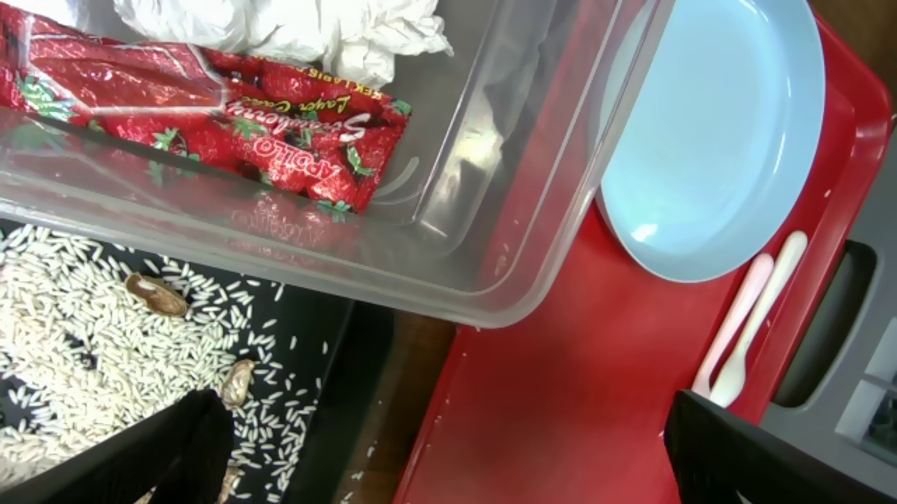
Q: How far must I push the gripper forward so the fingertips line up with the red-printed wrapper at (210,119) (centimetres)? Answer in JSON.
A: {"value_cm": 10.4}
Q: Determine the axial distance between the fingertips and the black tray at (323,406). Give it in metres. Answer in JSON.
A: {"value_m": 0.103}
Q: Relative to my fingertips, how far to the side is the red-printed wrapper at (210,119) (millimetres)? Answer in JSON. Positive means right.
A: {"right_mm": -89}
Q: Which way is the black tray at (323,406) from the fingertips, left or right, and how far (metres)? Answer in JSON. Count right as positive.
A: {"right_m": -0.064}
